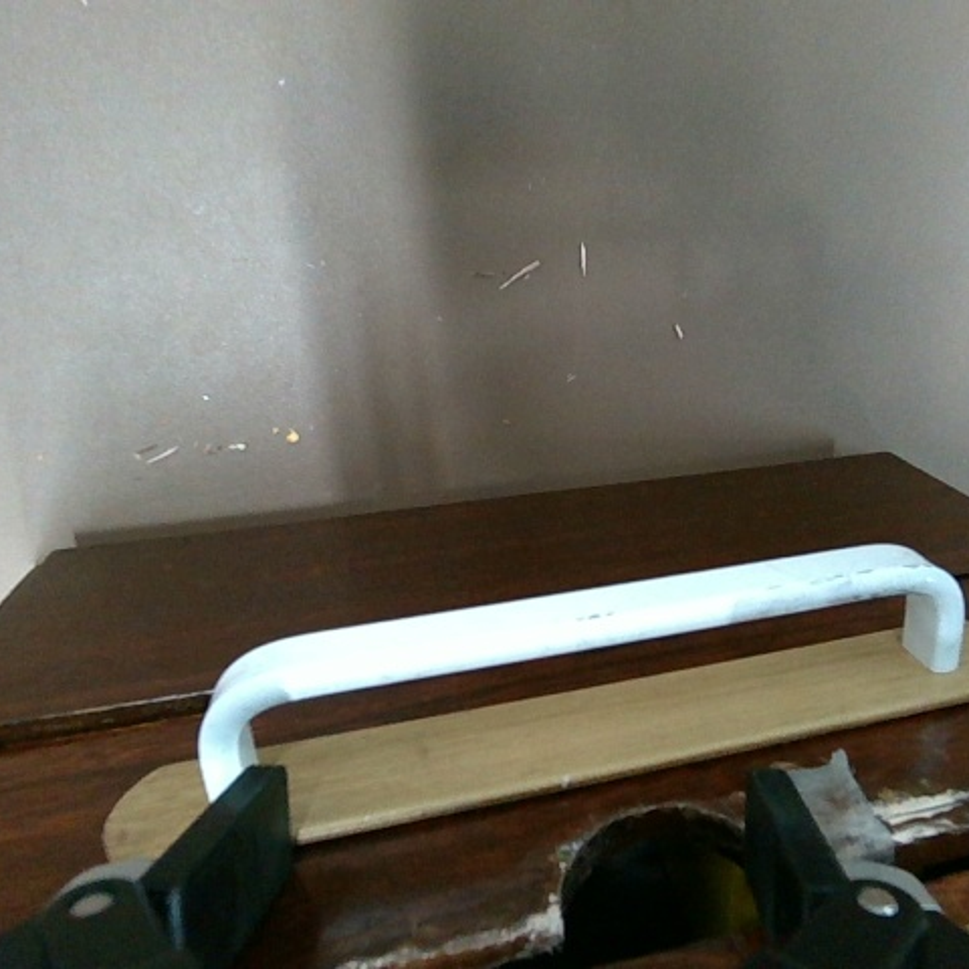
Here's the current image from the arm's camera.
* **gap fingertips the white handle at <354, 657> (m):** 0.045
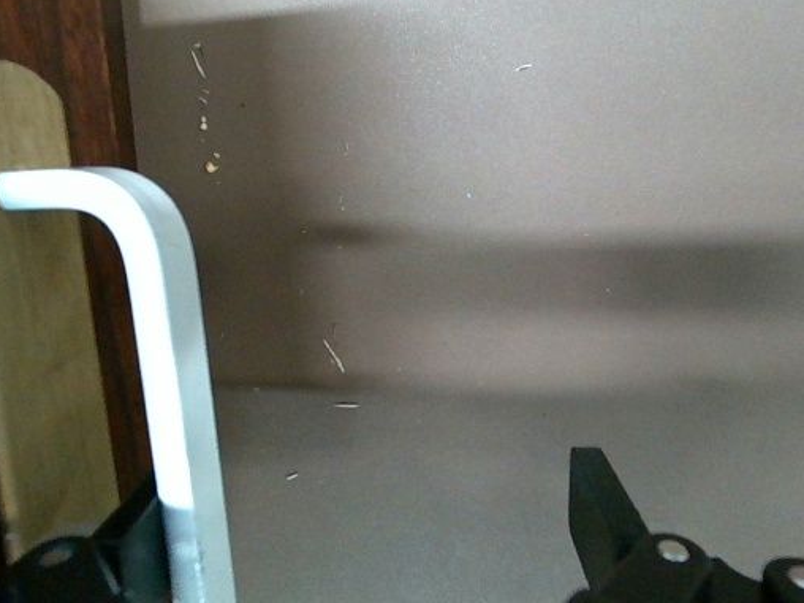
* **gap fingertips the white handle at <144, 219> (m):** 0.091
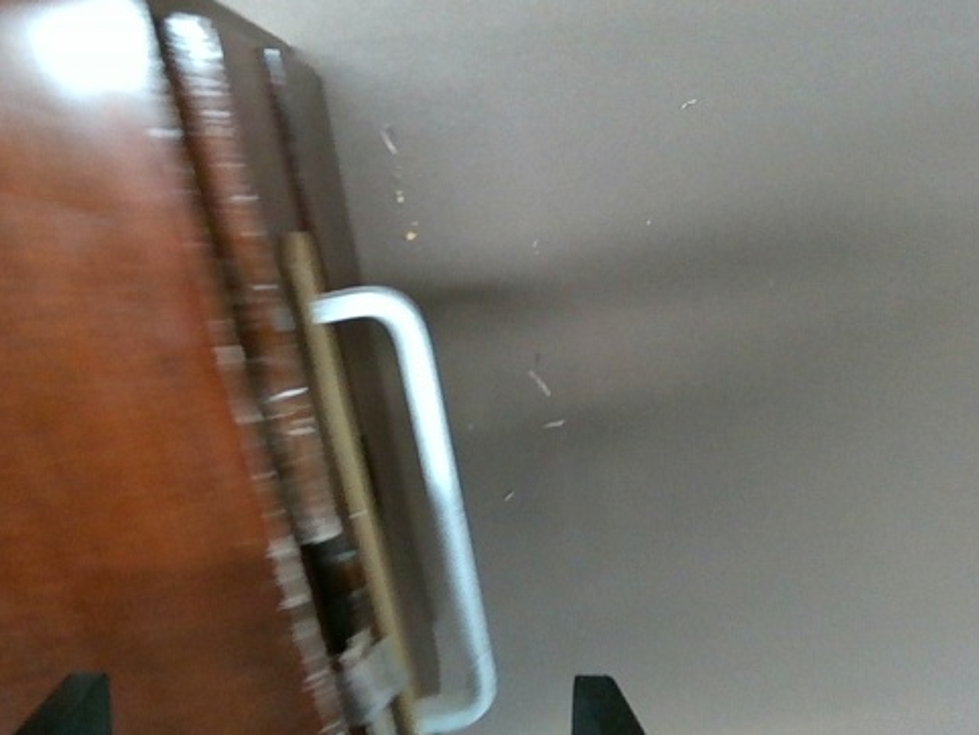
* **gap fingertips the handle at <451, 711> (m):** 0.136
